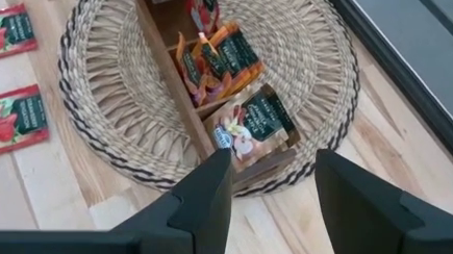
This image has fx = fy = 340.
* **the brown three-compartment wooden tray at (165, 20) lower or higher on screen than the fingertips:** higher
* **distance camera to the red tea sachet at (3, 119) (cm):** 34
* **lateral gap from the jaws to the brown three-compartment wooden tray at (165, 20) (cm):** 10 to the left
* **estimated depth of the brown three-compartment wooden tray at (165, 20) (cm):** 40
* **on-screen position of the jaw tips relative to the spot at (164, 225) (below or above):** above
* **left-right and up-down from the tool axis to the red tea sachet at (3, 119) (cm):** 25 to the left and 8 down
